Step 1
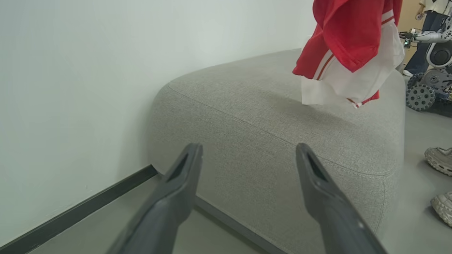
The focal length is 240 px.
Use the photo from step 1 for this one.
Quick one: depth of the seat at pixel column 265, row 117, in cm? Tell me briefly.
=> Roughly 43.4 centimeters from the viewpoint.
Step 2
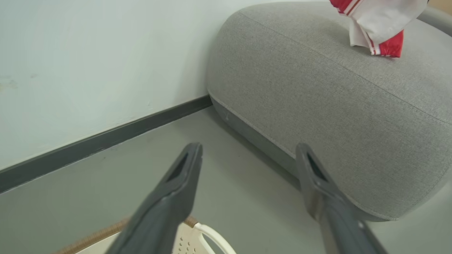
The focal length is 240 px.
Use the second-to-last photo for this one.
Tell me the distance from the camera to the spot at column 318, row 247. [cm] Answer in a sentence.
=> I'd estimate 38.9 centimeters.
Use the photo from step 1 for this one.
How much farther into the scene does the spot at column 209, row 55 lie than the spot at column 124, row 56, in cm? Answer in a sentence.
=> It's 19.9 centimeters deeper.
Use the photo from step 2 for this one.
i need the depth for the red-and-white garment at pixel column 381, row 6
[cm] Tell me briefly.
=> 35.1 centimeters from the camera.
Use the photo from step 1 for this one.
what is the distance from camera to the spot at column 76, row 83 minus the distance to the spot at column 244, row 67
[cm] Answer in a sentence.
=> Depth difference is -18.1 centimeters.
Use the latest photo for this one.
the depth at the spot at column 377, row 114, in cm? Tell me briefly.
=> Close to 36.1 centimeters.
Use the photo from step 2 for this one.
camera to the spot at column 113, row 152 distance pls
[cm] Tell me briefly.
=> Approximately 54.8 centimeters.
